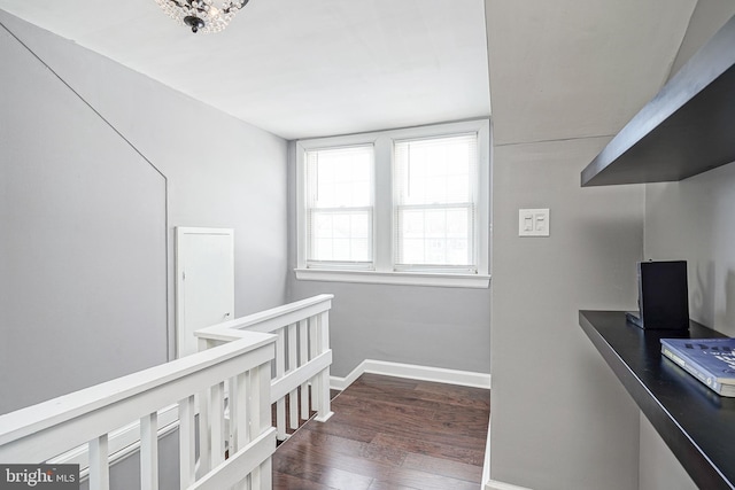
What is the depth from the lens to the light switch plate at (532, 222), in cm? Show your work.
Edges: (518, 222), (549, 222)
Real size across the view ≈ 13.5 cm
Apparent size = 549 - 518 = 31 px
Focal length ≈ 350 px
Depth = focal length · real size / apparent size = 350 · 13.5 / 31 = 152.4 cm
